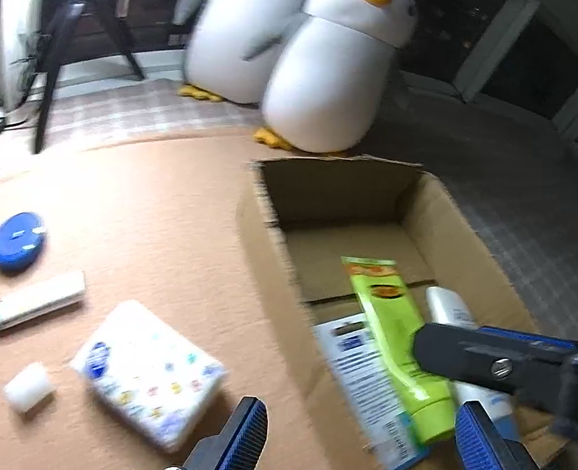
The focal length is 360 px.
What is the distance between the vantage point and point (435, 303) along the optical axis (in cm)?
25.5

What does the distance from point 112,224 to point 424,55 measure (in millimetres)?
710

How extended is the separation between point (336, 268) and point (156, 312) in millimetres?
141

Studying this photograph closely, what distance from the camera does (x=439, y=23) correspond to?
24.63 inches

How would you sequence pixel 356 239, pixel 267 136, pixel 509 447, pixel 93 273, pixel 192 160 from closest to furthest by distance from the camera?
pixel 509 447 → pixel 93 273 → pixel 356 239 → pixel 192 160 → pixel 267 136

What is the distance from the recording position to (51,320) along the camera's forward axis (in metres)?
0.204

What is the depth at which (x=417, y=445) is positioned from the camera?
7.37 inches

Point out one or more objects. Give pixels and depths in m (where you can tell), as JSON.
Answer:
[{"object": "flat blue-and-white packet", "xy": [359, 377], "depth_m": 0.211}, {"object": "green tube", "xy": [394, 335], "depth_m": 0.231}, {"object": "lighter", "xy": [33, 307]}, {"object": "white cylinder", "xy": [27, 386]}, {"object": "open cardboard box", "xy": [265, 235], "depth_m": 0.221}, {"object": "blue round case", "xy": [17, 242]}]

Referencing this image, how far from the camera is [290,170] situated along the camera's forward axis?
0.270 metres

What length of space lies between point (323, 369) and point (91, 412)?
143 mm

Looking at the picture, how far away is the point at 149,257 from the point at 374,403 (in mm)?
189

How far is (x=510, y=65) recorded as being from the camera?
2.589 ft

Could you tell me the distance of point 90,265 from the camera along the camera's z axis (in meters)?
0.240

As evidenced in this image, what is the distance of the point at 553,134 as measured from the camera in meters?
1.036

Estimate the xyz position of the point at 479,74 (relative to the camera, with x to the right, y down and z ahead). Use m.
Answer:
(0.424, -0.411, 0.725)

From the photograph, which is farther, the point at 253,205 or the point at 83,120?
the point at 83,120

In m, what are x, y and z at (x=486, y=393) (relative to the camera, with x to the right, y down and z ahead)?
(0.130, 0.103, 0.196)

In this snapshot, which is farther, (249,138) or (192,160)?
(249,138)
